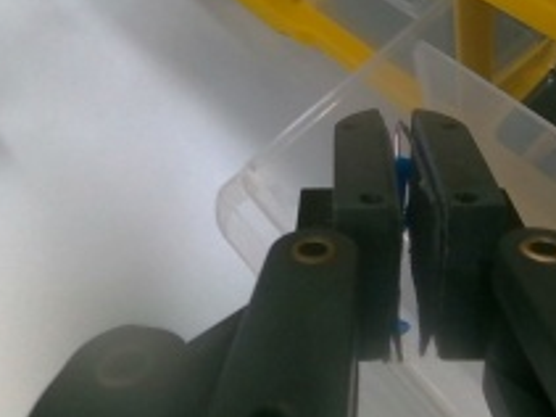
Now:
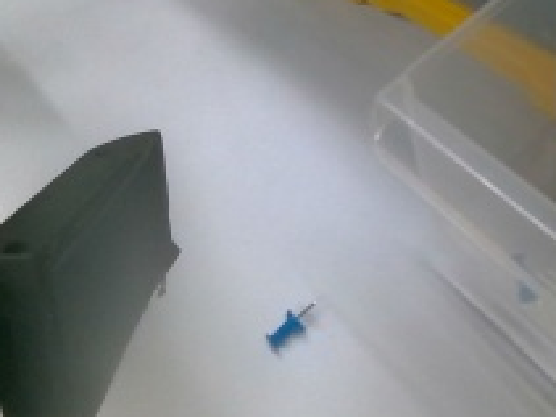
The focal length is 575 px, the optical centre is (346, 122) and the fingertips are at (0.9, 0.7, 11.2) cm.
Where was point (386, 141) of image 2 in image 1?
[226, 224]
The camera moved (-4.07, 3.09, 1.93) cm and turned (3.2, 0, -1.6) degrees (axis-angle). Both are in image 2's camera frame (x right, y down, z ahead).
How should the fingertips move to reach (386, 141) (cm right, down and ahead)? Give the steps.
Same point in image 1: (226, 224)
Lens distortion: small
With the camera's turn undone = (226, 224) rotated by (-3.2, 0, 1.6) degrees = (221, 254)
Shift in x = 221 - 386 = -165 px
Pixels from centre = 221 - 346 = -125 px
Depth = (focal length · move right - pixels from centre · move ahead) / shift = (575 · (-4.07) - (-125) · 1.93) / (-165) = (-2340.25 - (-241.25)) / (-165) = -2099 / (-165) = 12.7 cm
Right of the camera = (x - centre x) · depth / focal length = (386 - 346) · 12.7 / 575 = 0.9 cm
Down from the camera = (y - centre y) · depth / focal length = (141 - 122) · 12.7 / 575 = 0.4 cm
Offset = (right, down, depth) - fingertips = (0.9, 0.4, 12.7) - (0.9, 0.7, 11.2) = (0.0, -0.3, 1.5) cm
Between the fingers? maybe
